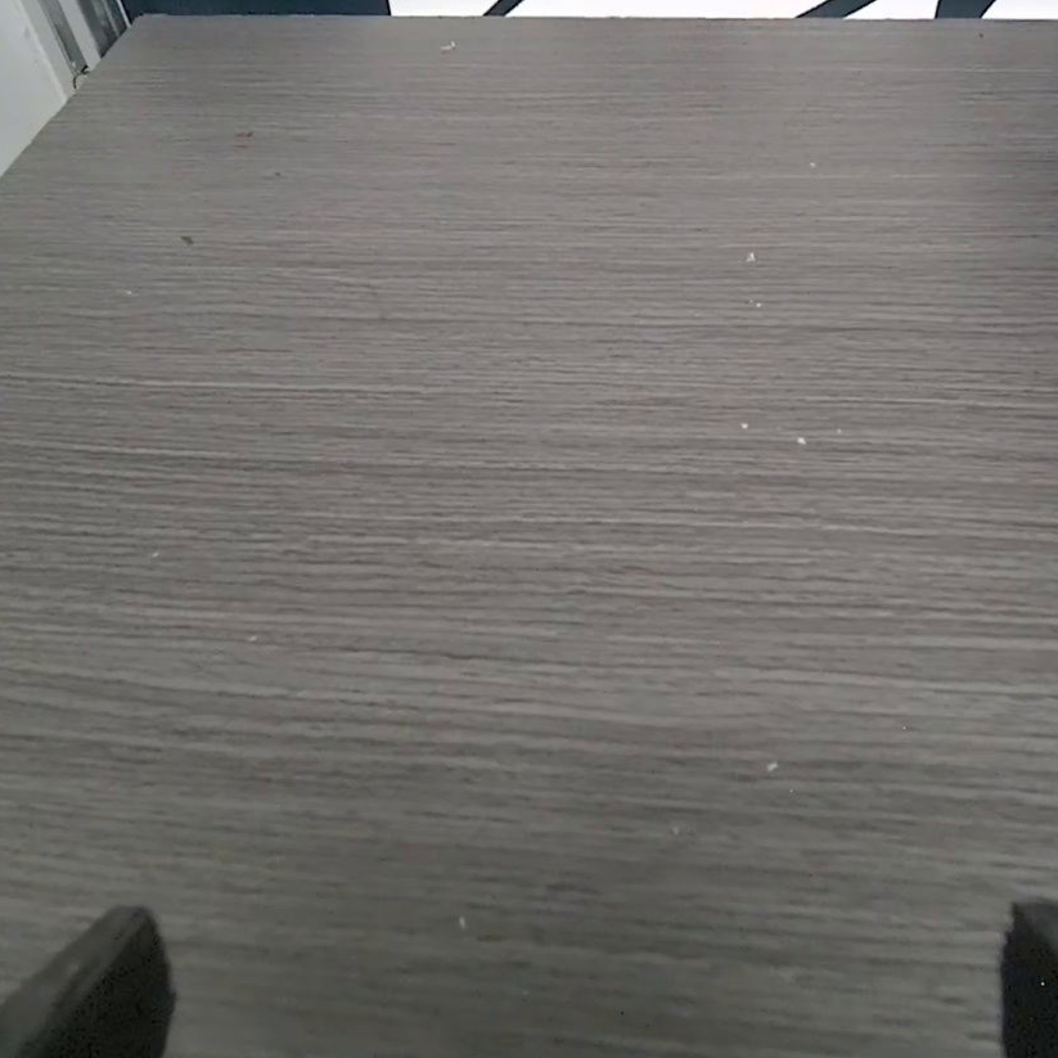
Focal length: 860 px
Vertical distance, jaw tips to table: 62mm
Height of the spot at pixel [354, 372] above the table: 0mm
